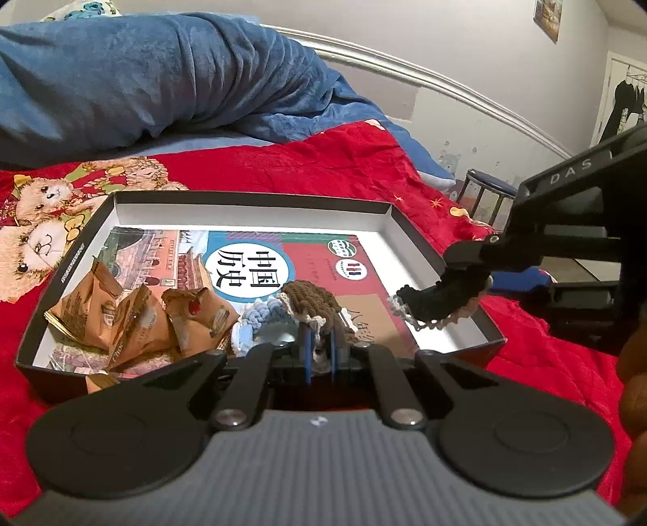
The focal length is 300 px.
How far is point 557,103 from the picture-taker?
4.520 ft

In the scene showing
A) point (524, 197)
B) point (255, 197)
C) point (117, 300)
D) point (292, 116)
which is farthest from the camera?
point (292, 116)

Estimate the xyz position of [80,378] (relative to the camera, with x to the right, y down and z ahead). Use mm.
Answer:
(-118, 60, 104)

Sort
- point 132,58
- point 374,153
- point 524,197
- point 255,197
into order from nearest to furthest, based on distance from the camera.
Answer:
1. point 524,197
2. point 255,197
3. point 132,58
4. point 374,153

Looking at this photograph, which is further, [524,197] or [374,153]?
[374,153]

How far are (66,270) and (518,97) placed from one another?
6.519 feet

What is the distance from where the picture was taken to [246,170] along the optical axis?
1.484 ft

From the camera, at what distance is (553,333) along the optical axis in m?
0.13

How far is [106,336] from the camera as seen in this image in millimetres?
146

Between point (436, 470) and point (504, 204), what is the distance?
64.55 inches

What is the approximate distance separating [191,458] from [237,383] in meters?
0.03

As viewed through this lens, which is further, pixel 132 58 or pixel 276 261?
pixel 132 58

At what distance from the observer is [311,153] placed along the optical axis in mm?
564

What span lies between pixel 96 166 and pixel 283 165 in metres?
0.32

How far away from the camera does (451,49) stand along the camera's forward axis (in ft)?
3.44

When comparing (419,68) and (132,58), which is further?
(419,68)

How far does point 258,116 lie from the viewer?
66.0 centimetres

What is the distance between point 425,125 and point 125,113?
1.24 metres

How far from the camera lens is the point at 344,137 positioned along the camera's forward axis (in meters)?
0.58

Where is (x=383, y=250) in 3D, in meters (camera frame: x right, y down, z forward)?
(0.070, -0.007, 0.324)

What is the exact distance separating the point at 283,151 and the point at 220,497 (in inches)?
22.79

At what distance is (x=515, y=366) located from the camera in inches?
8.45

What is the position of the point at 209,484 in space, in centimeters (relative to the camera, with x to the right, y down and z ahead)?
(-1.9, 3.9, 3.8)
